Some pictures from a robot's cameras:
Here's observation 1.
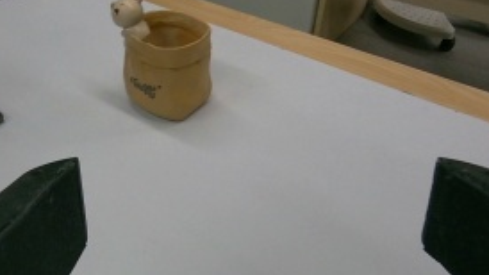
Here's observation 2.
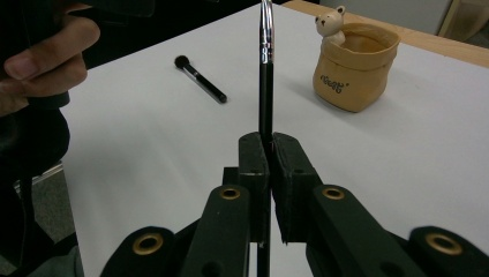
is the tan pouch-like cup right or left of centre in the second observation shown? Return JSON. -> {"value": "right"}
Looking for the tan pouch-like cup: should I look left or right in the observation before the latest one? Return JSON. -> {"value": "left"}
